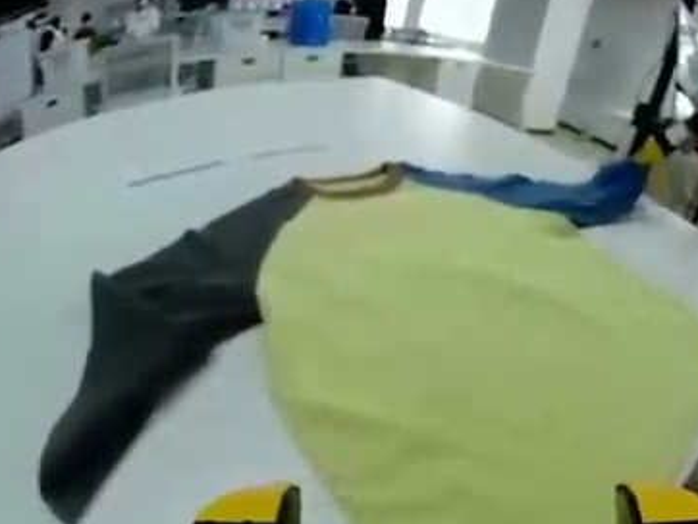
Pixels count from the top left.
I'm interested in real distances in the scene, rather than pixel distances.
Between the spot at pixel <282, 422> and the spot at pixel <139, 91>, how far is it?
~230.1 cm
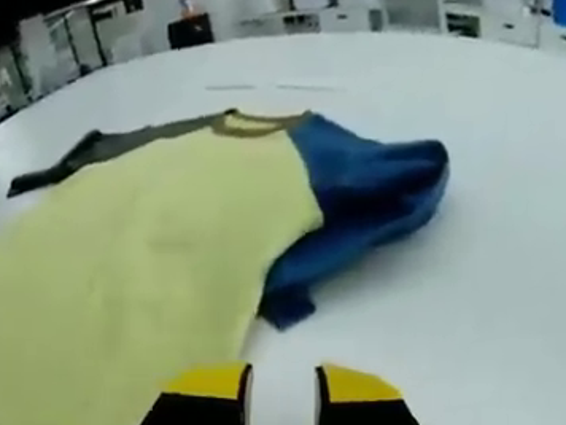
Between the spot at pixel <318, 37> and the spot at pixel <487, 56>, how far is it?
~46.4 cm
